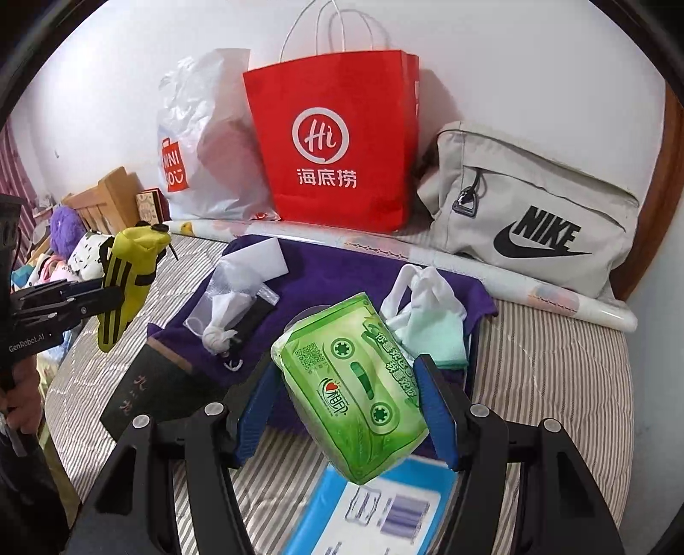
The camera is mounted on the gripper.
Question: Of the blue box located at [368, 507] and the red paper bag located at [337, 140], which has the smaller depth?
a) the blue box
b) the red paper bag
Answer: a)

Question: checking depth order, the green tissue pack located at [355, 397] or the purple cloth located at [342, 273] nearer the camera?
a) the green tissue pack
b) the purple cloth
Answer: a)

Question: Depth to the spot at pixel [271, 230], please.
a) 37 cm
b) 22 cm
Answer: a)

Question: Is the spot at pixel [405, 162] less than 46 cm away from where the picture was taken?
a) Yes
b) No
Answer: a)

